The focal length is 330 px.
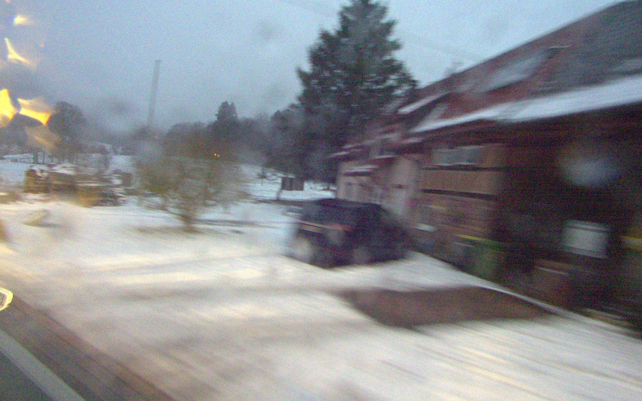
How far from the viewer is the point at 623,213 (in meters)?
6.91

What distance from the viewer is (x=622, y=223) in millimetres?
6883

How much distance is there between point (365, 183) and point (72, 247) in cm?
1493

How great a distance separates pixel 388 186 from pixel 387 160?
130 centimetres

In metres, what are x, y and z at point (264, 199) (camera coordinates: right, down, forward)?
(-5.66, -0.96, 32.43)

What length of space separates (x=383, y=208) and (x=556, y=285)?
10.1 m

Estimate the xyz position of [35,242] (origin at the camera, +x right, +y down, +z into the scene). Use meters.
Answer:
(-5.65, 0.63, 6.50)

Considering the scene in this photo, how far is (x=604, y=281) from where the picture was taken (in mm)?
7017

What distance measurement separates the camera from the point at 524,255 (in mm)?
8944

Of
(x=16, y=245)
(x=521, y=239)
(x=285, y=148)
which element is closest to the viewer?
(x=16, y=245)

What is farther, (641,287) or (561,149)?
(561,149)

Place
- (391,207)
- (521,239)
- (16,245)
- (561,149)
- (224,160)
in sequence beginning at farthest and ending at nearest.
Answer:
(391,207)
(224,160)
(521,239)
(561,149)
(16,245)

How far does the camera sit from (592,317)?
248 inches

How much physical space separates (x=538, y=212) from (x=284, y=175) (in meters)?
20.3

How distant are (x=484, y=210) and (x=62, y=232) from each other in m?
11.6

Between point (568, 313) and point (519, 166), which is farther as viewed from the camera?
point (519, 166)

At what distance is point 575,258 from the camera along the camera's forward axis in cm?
765

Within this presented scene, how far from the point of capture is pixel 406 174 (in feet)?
49.7

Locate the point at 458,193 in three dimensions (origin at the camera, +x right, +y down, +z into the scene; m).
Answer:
(4.83, -0.56, 11.74)

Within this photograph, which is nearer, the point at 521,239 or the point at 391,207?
the point at 521,239

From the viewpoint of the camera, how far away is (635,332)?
6050 mm

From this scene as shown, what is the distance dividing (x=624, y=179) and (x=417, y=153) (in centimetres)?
787

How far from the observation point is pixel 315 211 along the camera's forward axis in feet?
26.6
